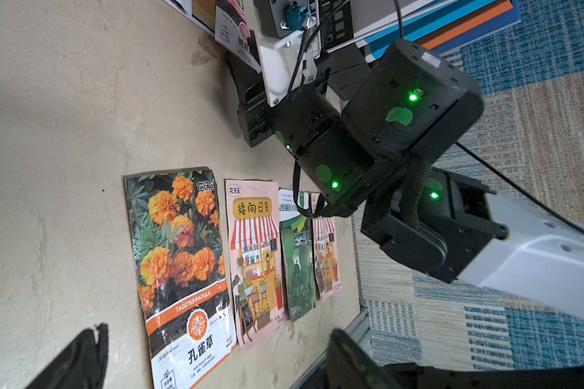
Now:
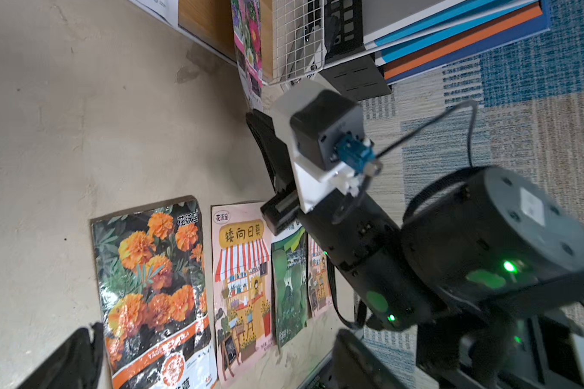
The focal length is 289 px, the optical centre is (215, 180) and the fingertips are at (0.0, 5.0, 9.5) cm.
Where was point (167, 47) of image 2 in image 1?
[183, 33]
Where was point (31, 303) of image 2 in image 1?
[76, 243]
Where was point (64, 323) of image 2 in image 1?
[103, 266]
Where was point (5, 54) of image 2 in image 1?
[53, 25]
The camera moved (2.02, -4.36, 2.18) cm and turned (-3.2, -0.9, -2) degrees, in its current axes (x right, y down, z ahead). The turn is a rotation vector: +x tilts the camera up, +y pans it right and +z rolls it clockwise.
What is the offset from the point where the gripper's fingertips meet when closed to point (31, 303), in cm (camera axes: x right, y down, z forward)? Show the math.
Same point in image 1: (76, 243)
Lens distortion: small
Corrected for the turn = (76, 243) rotated by (3.2, 0.9, 2) degrees = (81, 221)
Disparity in y = 221 - 303 = -82 px
Pixels from centre = 221 - 180 = 41 px
Depth = (focal length * move down - pixels from centre * move ahead) / disparity = (289 * (-4.36) - 41 * 2.18) / (-82) = (-1260.04 - 89.38) / (-82) = -1349.42 / (-82) = 16.5 cm
Right of the camera ~ -10.5 cm
Down from the camera ~ 6.6 cm
Offset = (right, down, depth) - fingertips = (-10.5, 6.6, 16.5) - (0.0, 5.0, 9.5) = (-10.5, 1.6, 7.0) cm
Is that point where the fingertips would close? no
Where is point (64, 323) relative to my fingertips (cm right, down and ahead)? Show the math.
Same point in image 1: (103, 266)
Lens distortion: small
Corrected for the turn = (103, 266) rotated by (3.2, 0.9, 2) degrees = (107, 244)
Disparity in y = 244 - 323 = -79 px
Pixels from centre = 244 - 180 = 64 px
Depth = (focal length * move down - pixels from centre * move ahead) / disparity = (289 * (-4.36) - 64 * 2.18) / (-79) = (-1260.04 - 139.52) / (-79) = -1399.56 / (-79) = 17.7 cm
Right of the camera ~ -9.3 cm
Down from the camera ~ 8.3 cm
Offset = (right, down, depth) - fingertips = (-9.3, 8.3, 17.7) - (0.0, 5.0, 9.5) = (-9.3, 3.3, 8.2) cm
Is that point where the fingertips would close? no
